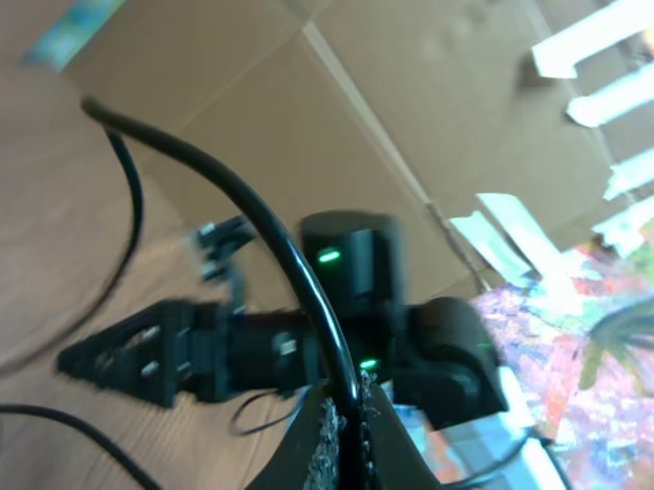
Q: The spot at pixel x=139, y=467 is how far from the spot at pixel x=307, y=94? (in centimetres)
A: 62 centimetres
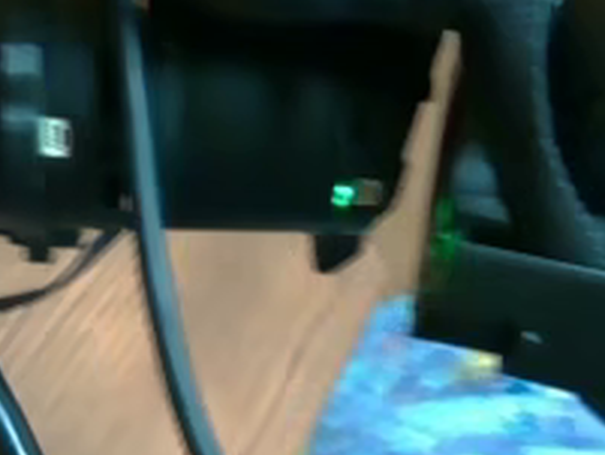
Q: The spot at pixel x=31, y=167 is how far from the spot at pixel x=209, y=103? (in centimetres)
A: 3 centimetres
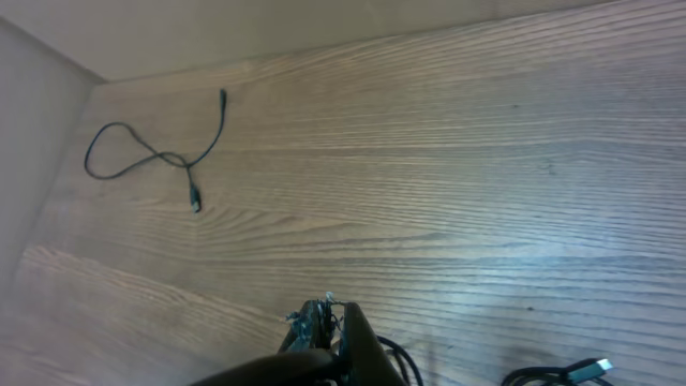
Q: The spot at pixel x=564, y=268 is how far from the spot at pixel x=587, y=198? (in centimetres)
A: 6 centimetres
